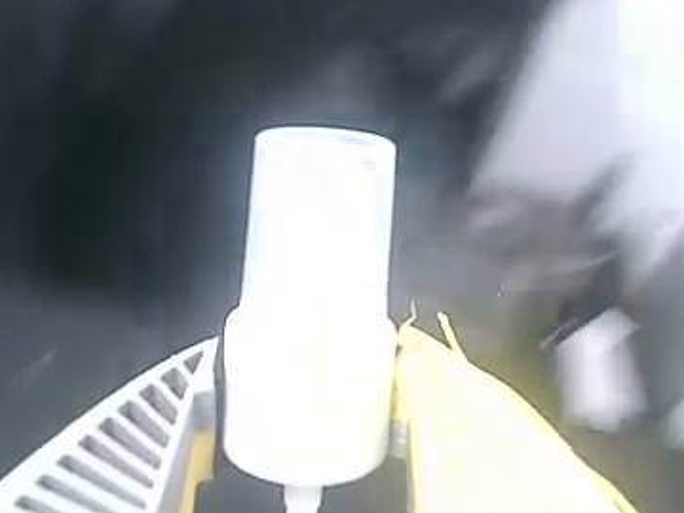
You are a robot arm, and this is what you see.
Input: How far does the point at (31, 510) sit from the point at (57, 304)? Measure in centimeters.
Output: 47.3 centimetres
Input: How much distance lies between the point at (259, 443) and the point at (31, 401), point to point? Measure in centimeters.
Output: 39.7 centimetres
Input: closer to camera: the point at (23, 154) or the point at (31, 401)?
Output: The point at (31, 401)
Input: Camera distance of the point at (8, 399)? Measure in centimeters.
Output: 48.2 centimetres
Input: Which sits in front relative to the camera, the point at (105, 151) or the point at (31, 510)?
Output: The point at (31, 510)
